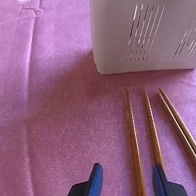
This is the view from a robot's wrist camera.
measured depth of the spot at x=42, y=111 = 0.189 m
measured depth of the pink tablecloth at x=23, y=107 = 0.192 m
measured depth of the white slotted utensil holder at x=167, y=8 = 0.127 m
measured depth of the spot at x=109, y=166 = 0.160 m
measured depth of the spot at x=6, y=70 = 0.219 m
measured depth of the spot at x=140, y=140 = 0.171 m
